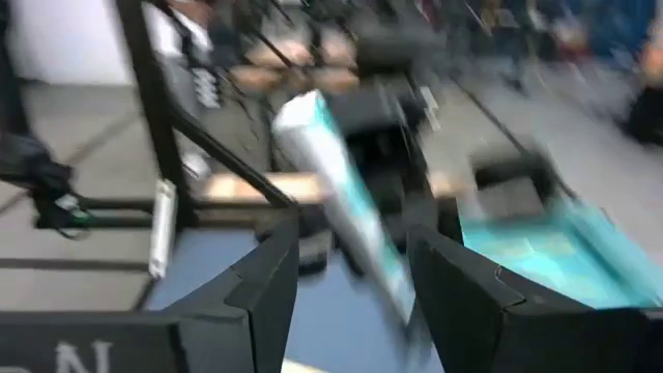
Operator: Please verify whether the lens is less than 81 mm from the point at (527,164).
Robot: no
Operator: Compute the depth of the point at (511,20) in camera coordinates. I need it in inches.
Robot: around 162.2 in
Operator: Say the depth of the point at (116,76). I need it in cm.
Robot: around 369.7 cm
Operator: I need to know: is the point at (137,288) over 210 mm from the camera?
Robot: yes
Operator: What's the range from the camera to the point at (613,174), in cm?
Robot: around 249.6 cm
